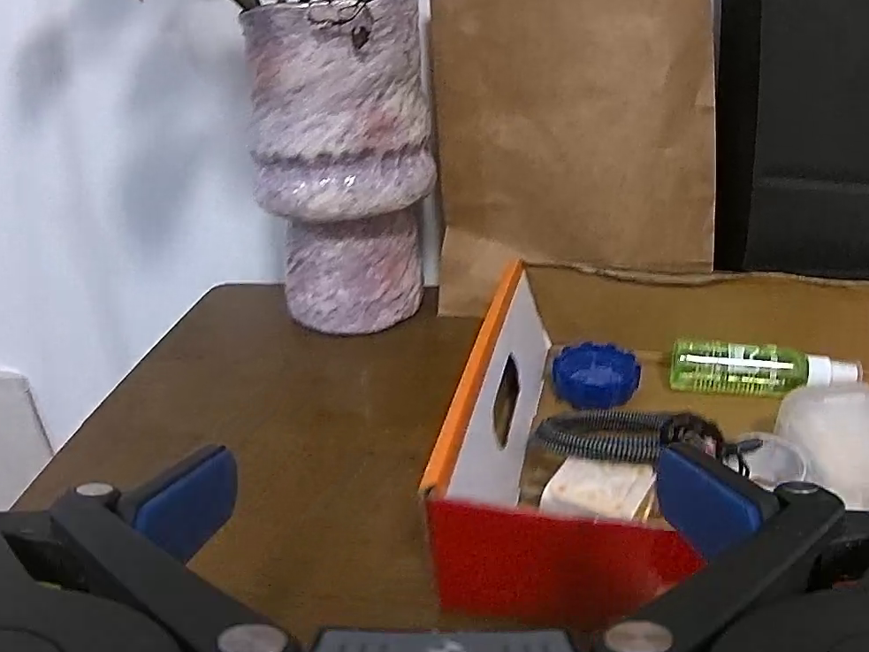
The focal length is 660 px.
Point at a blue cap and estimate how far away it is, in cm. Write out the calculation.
Pixel: (596, 376)
Endpoints: (552, 375), (640, 375)
Apparent size = 640 − 552 = 88 px
Physical size ≈ 5.4 cm
Depth = focal length × physical size / apparent size = 660 × 5.4 / 88 = 40.5 cm
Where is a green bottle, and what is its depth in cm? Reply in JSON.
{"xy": [709, 368], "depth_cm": 37.8}
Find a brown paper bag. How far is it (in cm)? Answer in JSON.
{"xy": [572, 72], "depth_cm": 43.5}
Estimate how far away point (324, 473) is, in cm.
34.5
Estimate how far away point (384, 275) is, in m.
0.48
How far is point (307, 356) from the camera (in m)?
0.46
